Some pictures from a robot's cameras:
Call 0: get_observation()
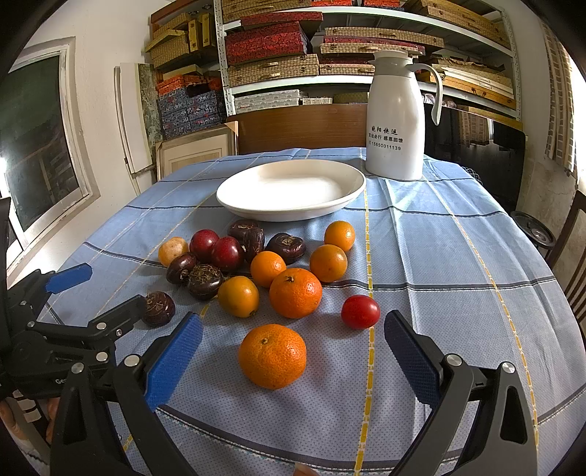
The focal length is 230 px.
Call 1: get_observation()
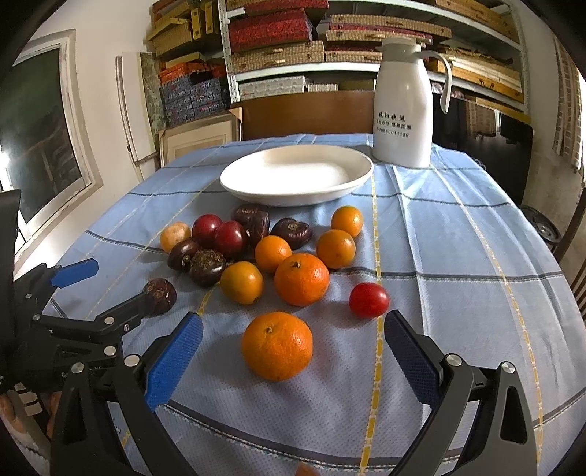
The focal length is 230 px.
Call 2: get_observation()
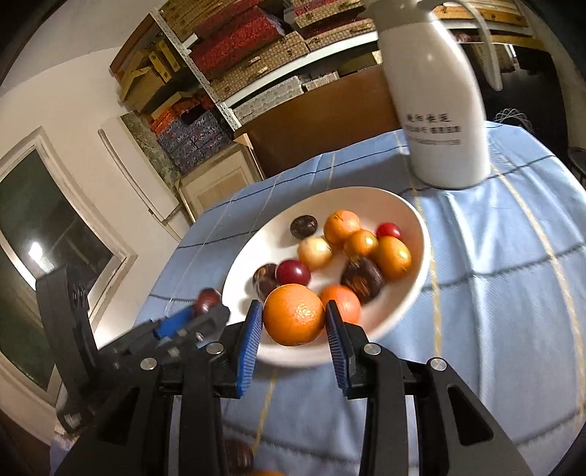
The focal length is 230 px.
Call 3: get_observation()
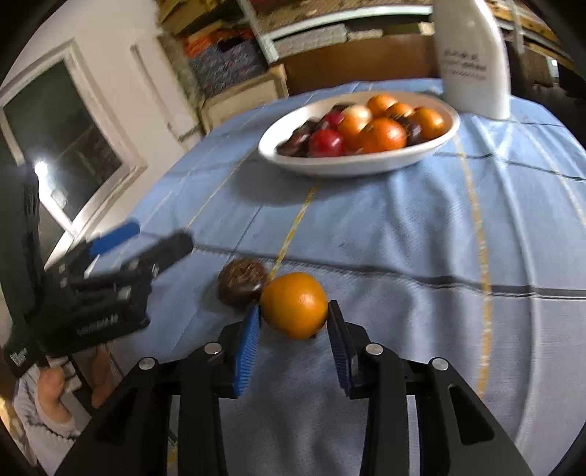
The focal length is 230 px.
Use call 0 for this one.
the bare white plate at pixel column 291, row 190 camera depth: 0.408 metres.
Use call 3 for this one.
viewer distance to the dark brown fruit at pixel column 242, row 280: 0.150 metres.
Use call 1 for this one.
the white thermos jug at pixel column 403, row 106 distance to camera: 0.345 metres.
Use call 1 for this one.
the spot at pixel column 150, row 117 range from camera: 1.157 metres.
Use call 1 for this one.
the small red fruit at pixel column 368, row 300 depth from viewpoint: 0.161 metres.
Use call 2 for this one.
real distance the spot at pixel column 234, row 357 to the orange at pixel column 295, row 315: 0.045 metres.
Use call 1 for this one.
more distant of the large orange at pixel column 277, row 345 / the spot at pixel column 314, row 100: The spot at pixel column 314, row 100.
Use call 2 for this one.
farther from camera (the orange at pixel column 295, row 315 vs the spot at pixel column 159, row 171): The spot at pixel column 159, row 171.
